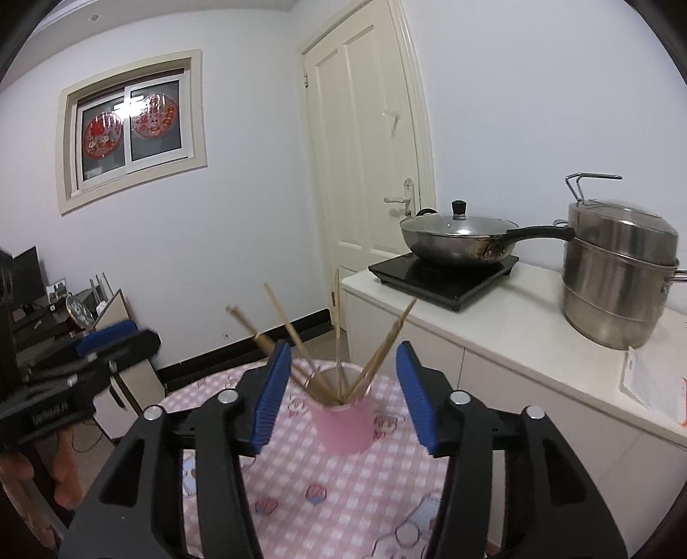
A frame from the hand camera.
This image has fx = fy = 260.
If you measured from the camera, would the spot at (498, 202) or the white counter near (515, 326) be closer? the white counter near (515, 326)
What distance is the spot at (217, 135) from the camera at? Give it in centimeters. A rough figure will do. ~131 cm
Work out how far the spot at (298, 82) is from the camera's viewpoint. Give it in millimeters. ~1422 mm
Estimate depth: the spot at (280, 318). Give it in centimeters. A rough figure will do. ~184 cm
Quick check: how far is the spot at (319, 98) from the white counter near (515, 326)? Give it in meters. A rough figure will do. ~1.58 m
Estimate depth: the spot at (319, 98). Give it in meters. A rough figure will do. ~1.34 m
